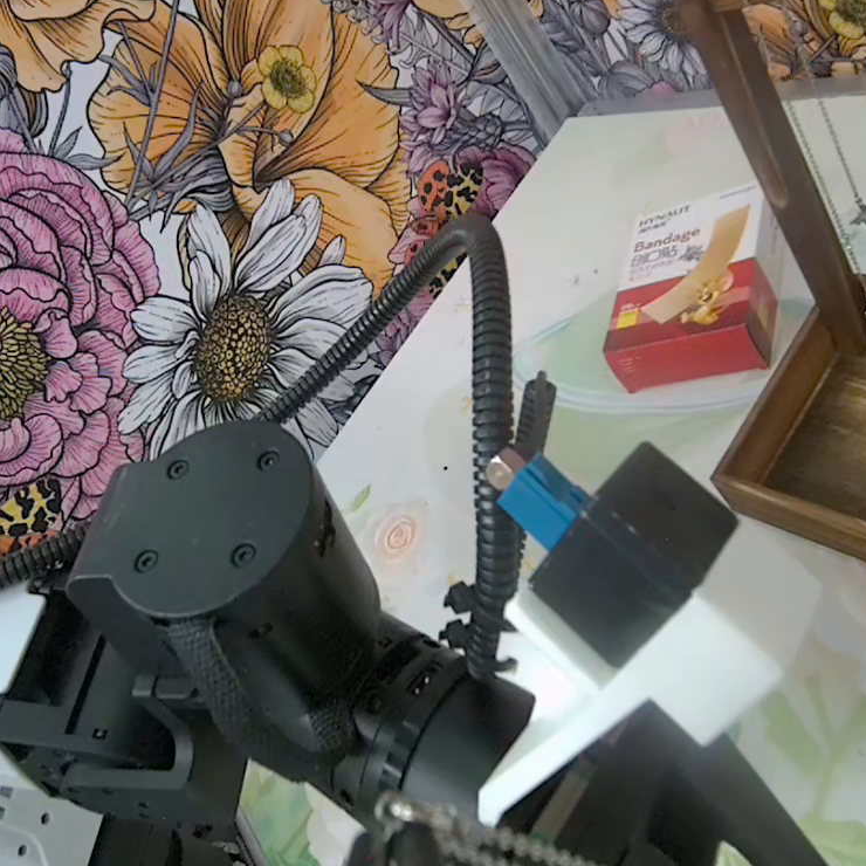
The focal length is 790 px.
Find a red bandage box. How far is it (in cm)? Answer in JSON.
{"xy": [695, 303], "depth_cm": 53.6}
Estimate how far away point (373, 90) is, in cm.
82.6
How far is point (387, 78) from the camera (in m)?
0.831
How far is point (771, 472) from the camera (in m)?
0.477
